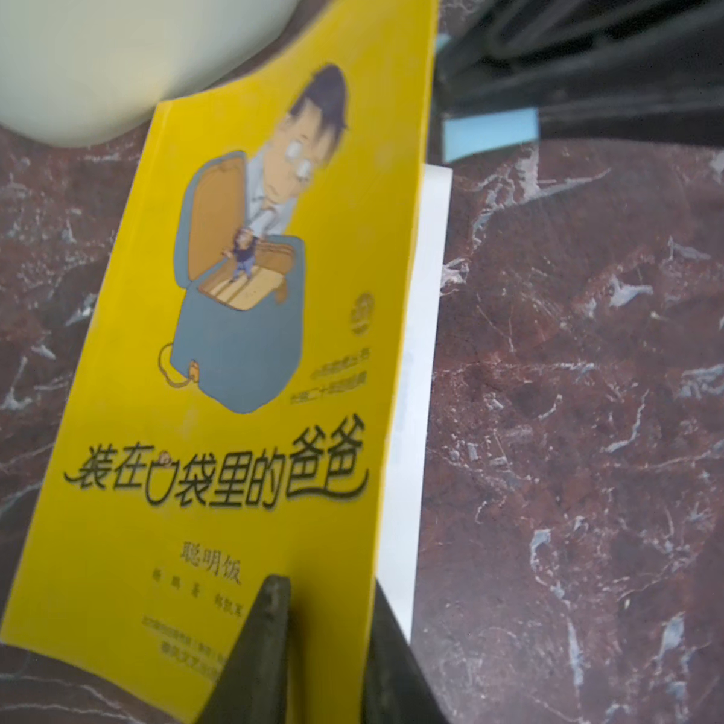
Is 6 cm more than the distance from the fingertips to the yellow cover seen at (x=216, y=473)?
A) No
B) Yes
B)
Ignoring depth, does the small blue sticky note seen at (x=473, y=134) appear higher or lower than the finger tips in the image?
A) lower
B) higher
B)
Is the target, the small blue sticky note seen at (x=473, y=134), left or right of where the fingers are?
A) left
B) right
B)
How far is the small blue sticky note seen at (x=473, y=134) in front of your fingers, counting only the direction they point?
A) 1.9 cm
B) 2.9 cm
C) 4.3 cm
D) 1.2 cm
C)
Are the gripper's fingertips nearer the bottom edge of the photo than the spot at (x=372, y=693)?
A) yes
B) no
B)
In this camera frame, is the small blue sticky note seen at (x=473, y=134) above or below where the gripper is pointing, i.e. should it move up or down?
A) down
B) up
B)
